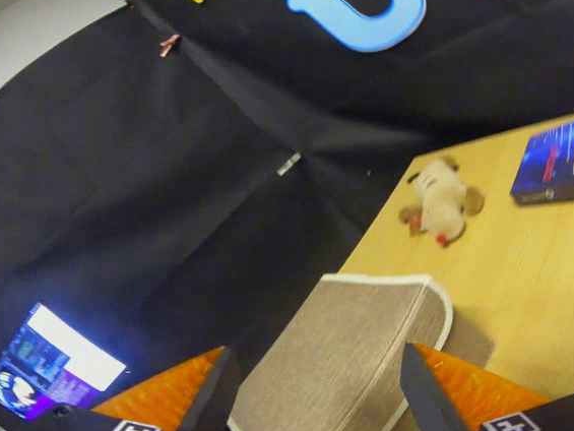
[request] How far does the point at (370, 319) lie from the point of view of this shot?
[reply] 0.311m
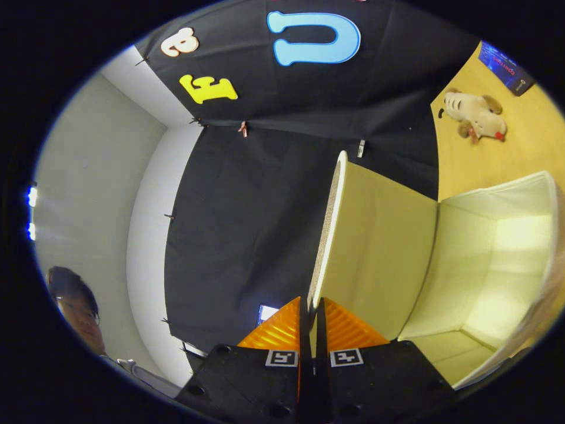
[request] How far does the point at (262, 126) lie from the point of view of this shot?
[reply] 1.116m
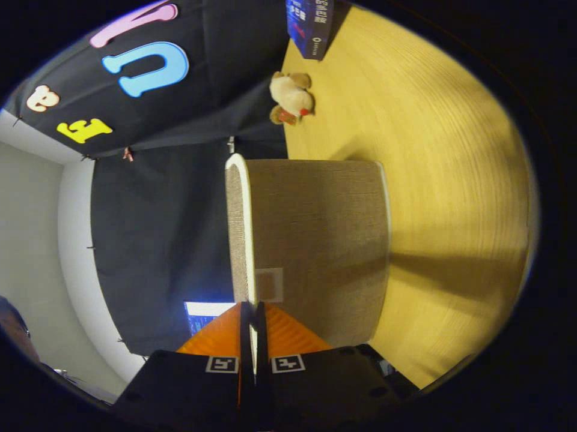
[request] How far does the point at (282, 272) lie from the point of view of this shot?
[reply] 0.157m
